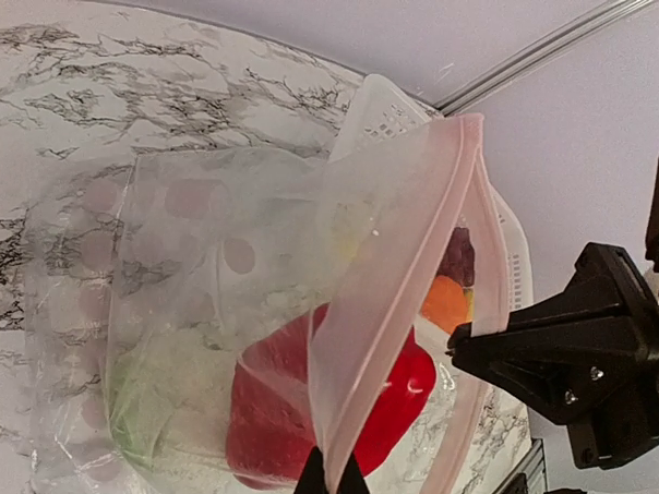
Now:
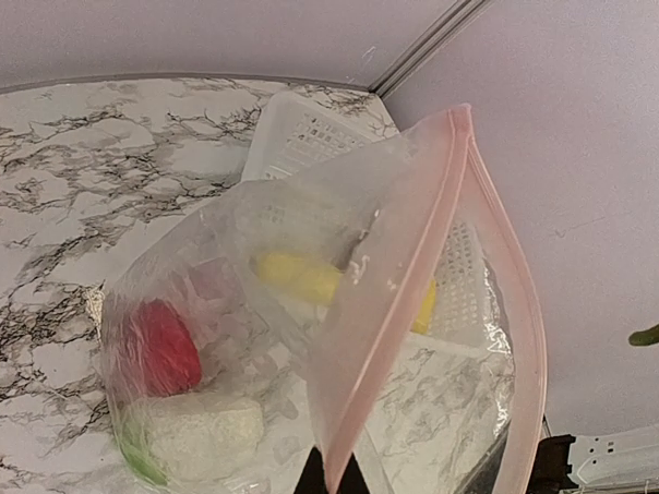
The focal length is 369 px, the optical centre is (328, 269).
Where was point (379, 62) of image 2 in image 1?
[452, 81]
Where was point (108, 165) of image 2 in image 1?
[176, 100]
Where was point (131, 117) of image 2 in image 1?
[208, 60]
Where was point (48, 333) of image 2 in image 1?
[64, 263]
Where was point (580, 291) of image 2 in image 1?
hidden
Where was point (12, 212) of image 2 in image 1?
[56, 118]
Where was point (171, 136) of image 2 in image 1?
[247, 92]
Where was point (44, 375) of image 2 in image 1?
[47, 312]
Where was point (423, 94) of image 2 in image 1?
[488, 123]
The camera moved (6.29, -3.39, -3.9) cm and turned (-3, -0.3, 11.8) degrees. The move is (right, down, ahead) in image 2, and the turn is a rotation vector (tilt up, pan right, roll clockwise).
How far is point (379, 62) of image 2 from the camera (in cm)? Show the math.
Same point in image 1: (452, 81)
Lens distortion: too large to triangulate
Depth: about 65.8 cm
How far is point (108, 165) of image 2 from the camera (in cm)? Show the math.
Same point in image 1: (176, 100)
Lens distortion: too large to triangulate
Depth: about 35.2 cm
